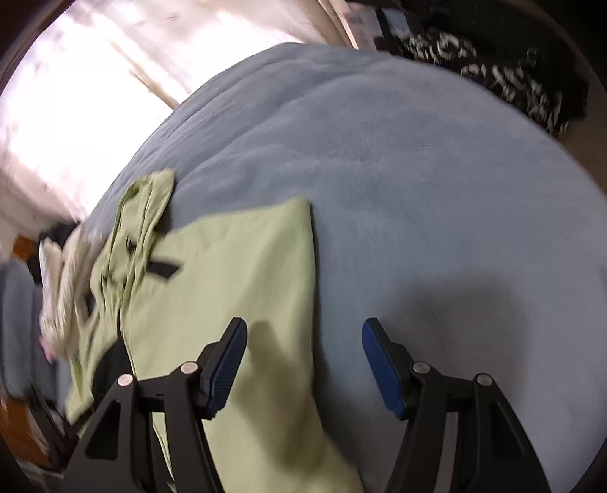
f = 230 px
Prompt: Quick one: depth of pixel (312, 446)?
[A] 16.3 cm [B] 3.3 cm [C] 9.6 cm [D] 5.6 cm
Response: C

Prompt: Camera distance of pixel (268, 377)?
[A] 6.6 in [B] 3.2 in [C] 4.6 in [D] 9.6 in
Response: C

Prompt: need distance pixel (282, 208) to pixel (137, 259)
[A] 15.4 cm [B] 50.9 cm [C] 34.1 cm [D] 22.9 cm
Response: D

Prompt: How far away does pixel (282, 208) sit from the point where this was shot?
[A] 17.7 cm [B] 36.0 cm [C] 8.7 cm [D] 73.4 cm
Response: A

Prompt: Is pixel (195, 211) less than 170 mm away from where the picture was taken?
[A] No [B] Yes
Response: A

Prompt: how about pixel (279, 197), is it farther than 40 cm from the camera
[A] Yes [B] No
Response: B

